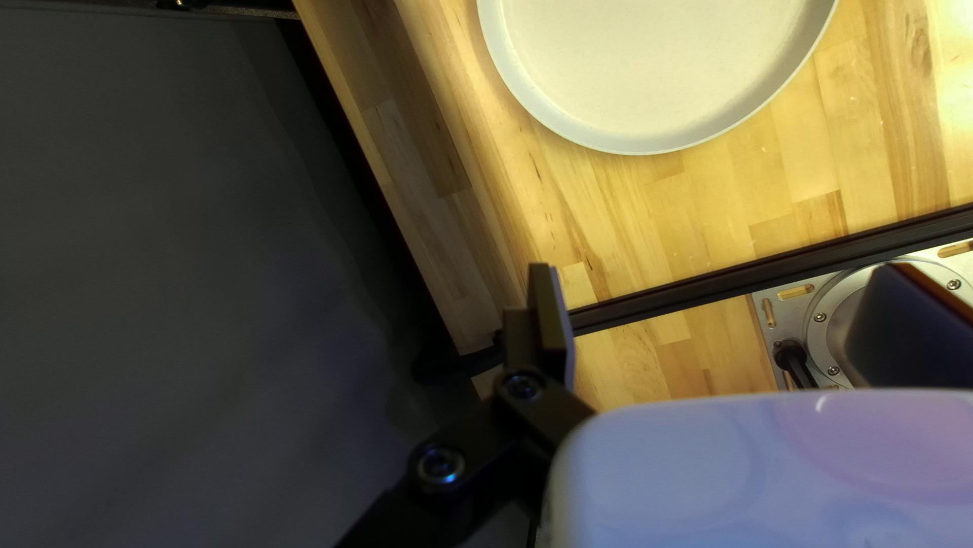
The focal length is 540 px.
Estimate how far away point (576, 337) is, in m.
0.518
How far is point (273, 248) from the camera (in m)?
0.505
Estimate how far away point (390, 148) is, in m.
0.486
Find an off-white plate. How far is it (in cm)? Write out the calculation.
Location: (640, 75)
Edges: (502, 77), (791, 77)
Size in pixels = 791 - 502 = 289 px
Physical size ≈ 21.4 cm
Depth = focal length × physical size / size in pixels = 540 × 21.4 / 289 = 40.0 cm
